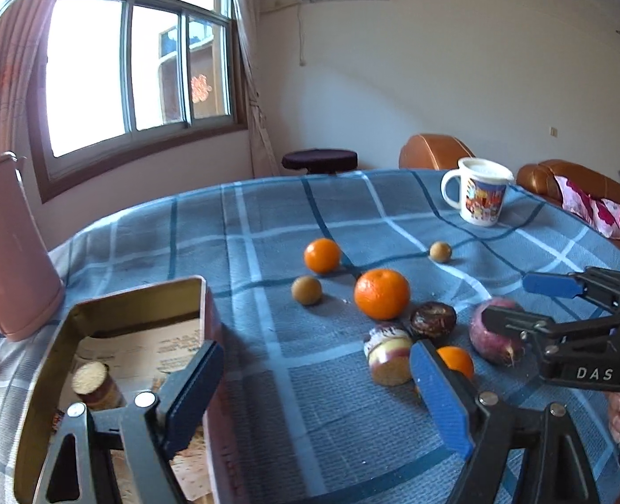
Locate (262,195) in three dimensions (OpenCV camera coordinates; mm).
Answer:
(-71, -85, 394)

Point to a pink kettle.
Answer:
(4, 251)

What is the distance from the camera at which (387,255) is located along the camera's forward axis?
313 millimetres

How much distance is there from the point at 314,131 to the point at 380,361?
97.99 inches

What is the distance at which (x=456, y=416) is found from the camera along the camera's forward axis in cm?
6.2

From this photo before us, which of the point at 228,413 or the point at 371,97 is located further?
the point at 371,97

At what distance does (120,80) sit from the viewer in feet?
3.07

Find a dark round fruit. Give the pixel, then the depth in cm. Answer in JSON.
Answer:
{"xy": [433, 319], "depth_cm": 18.5}

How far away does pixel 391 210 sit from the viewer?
414 millimetres

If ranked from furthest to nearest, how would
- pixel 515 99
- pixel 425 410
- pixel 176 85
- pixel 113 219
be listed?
pixel 515 99
pixel 176 85
pixel 113 219
pixel 425 410

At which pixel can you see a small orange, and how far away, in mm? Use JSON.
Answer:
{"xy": [459, 361], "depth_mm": 139}

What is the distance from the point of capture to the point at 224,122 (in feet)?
6.31

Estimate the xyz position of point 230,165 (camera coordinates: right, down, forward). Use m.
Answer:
(-0.625, -0.688, 2.005)

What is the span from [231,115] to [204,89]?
1.134 feet

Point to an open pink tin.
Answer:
[210, 318]

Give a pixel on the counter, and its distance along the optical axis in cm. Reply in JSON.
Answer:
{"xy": [278, 215], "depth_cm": 37.8}

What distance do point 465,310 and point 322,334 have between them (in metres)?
0.13

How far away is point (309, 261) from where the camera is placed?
0.28 metres

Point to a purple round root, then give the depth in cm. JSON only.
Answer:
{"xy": [491, 345], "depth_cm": 15.0}

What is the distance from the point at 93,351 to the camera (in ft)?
0.60

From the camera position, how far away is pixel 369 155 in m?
2.34

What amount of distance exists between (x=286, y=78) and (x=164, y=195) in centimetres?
162.3

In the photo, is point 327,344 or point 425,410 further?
point 327,344
